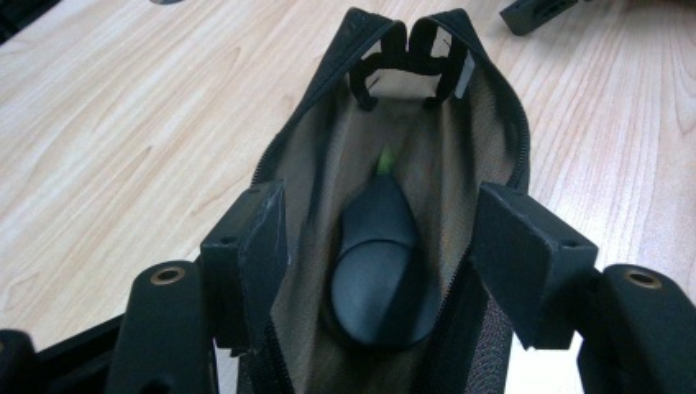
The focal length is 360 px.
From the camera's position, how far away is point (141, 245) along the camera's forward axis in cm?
19.5

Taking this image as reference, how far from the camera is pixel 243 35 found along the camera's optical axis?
10.70 inches

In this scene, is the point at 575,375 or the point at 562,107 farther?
the point at 562,107

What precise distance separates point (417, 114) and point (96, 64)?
24.7cm

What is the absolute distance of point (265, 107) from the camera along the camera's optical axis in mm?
235

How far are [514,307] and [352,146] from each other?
136mm

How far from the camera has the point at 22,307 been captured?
18.4 cm

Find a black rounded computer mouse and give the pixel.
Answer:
(378, 274)

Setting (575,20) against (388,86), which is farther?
(575,20)

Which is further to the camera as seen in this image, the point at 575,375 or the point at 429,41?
the point at 429,41

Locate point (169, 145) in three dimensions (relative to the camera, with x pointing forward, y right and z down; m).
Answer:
(0.227, -0.114, -0.033)

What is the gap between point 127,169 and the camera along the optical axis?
22.1cm

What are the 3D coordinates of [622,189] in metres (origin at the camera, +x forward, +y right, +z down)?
(0.188, 0.146, -0.004)

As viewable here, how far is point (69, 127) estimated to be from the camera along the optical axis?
0.242 meters

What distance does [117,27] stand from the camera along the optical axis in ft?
0.951

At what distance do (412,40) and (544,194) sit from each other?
10.7 centimetres

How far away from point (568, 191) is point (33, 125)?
1.128 ft

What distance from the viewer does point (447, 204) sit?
18.0 centimetres
